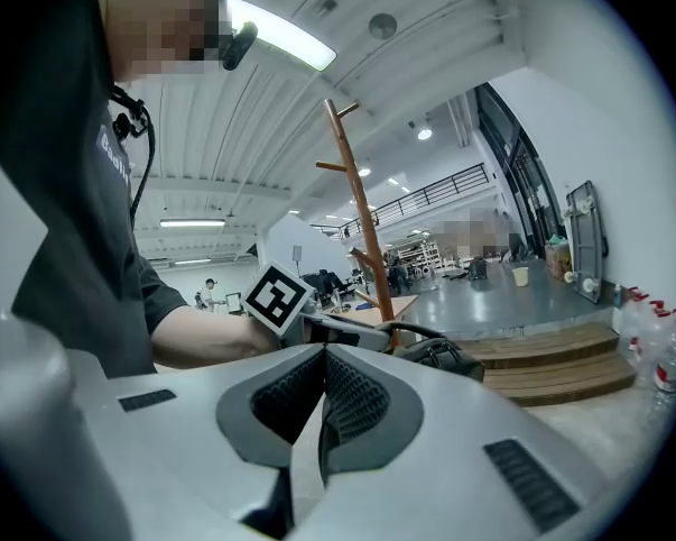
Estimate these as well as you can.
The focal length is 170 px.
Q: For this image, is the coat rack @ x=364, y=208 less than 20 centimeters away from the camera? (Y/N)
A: N
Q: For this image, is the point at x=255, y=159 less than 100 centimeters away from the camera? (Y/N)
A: N
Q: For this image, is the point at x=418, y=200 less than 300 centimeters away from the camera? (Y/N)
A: N
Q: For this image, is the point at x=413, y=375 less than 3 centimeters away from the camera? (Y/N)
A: N
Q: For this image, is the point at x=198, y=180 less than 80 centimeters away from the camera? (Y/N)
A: N
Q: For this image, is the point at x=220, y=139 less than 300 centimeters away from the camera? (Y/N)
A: Y
